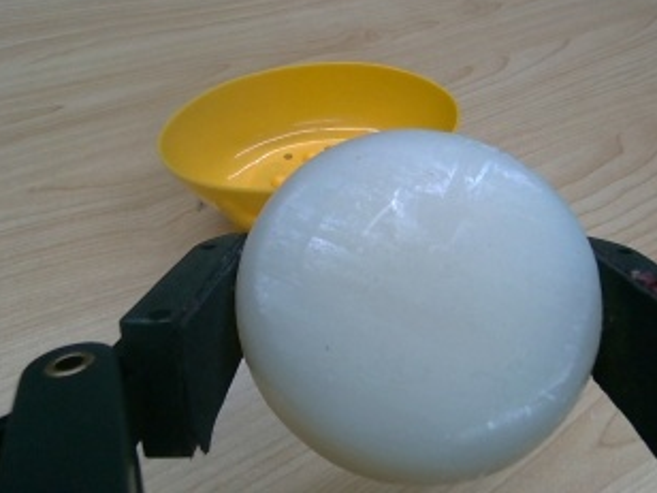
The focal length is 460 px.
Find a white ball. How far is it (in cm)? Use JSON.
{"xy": [421, 293], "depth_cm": 7.4}
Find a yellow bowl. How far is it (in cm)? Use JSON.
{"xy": [257, 124], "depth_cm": 21.5}
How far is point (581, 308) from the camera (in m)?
0.078
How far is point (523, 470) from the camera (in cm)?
17.5
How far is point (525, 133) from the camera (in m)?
0.288
